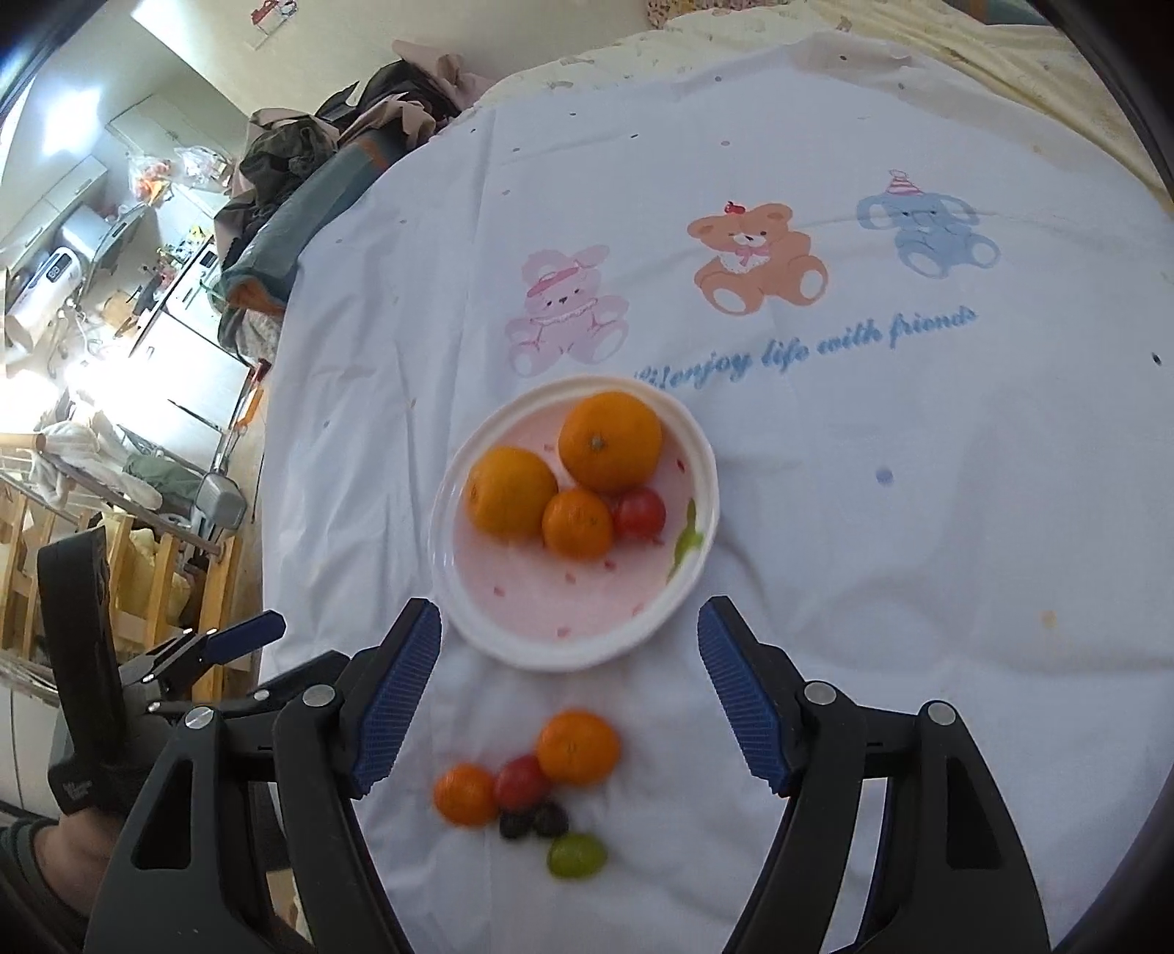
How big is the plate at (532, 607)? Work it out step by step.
Actual span: about 19.4 cm
Edge pixels: (513, 665), (633, 380)
Apparent span = sqrt((633 - 513)^2 + (665 - 380)^2) = 309 px
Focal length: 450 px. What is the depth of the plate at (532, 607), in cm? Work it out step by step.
Distance from the camera = focal length * actual span / apparent span = 450 * 19.4 / 309 = 28.3 cm
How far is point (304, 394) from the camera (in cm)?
46.5
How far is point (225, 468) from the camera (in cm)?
188.9
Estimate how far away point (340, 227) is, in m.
0.504
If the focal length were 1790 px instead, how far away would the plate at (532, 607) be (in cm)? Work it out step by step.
Distance from the camera = focal length * actual span / apparent span = 1790 * 19.4 / 309 = 112.4 cm
